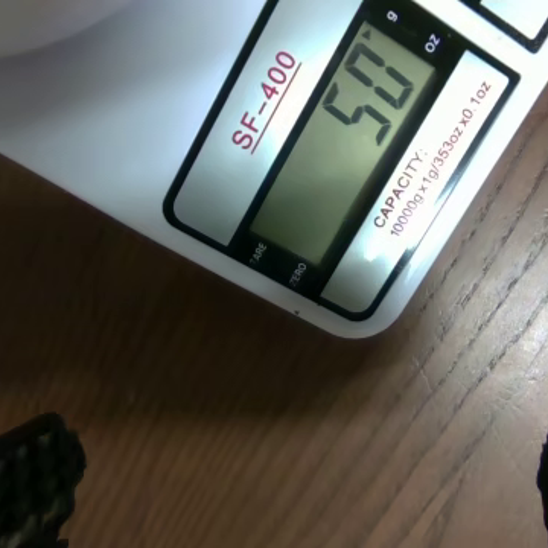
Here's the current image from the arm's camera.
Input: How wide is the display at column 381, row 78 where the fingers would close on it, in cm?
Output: roughly 2.0 cm
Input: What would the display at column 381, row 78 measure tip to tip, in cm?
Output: roughly 5.3 cm
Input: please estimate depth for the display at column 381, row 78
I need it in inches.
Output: roughly 4.4 in
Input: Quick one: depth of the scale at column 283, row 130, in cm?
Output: roughly 11.2 cm
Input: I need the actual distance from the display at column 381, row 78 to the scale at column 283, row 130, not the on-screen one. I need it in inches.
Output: roughly 1.0 in
